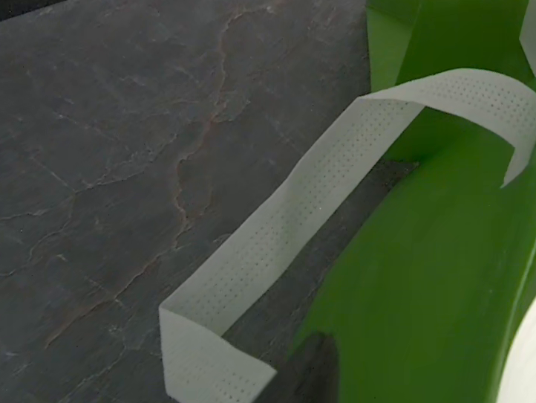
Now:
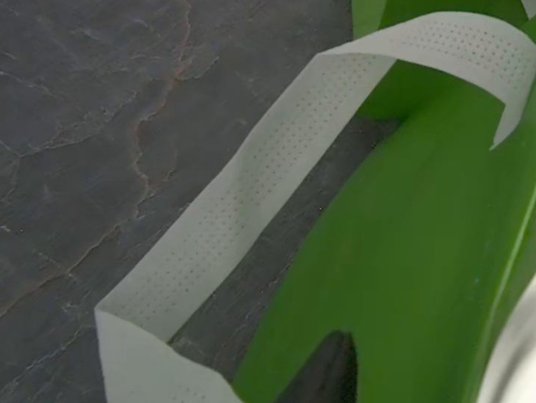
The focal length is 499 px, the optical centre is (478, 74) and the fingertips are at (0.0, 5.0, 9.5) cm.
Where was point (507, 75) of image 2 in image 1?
[518, 125]
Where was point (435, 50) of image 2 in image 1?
[459, 100]
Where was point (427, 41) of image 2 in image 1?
[452, 92]
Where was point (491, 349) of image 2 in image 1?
[508, 352]
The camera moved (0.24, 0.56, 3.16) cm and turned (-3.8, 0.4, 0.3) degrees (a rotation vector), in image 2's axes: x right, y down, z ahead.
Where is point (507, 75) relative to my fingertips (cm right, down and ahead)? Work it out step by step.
Match in image 1: (518, 125)
Lens distortion: small, but non-square pixels can throw off triangulation
Depth ≈ 15.1 cm
Right of the camera = (x - centre x) · depth / focal length = (507 - 478) · 15.1 / 499 = 0.9 cm
Down from the camera = (y - centre y) · depth / focal length = (75 - 74) · 15.1 / 499 = 0.0 cm
From the fingertips = (right, down, depth) - fingertips = (0.9, 0.0, 15.1) - (0.0, 5.0, 9.5) = (0.9, -5.0, 5.6) cm
Would closing now pinch that exact spot? no
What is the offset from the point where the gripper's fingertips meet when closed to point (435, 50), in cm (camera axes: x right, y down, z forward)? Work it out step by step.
Match in image 1: (459, 100)
Lens distortion: small, but non-square pixels can throw off triangulation
Depth ≈ 16.4 cm
Right of the camera = (x - centre x) · depth / focal length = (435 - 478) · 16.4 / 499 = -1.4 cm
Down from the camera = (y - centre y) · depth / focal length = (50 - 74) · 16.4 / 499 = -0.8 cm
From the fingertips = (right, down, depth) - fingertips = (-1.4, -0.8, 16.4) - (0.0, 5.0, 9.5) = (-1.4, -5.8, 6.9) cm
Would closing now pinch that exact spot? no
